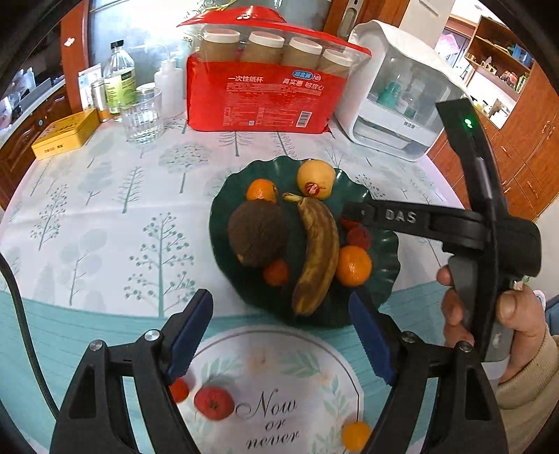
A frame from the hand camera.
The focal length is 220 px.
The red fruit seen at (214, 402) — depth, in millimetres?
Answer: Around 130 millimetres.
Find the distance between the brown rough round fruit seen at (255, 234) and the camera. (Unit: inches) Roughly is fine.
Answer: Around 8 inches.
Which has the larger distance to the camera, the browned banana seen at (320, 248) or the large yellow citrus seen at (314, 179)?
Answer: The large yellow citrus.
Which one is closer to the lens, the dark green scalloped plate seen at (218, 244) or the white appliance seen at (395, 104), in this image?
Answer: The dark green scalloped plate.
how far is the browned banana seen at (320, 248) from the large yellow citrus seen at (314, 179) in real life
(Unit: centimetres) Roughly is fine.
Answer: Around 10 centimetres.
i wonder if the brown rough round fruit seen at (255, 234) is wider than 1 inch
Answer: Yes.
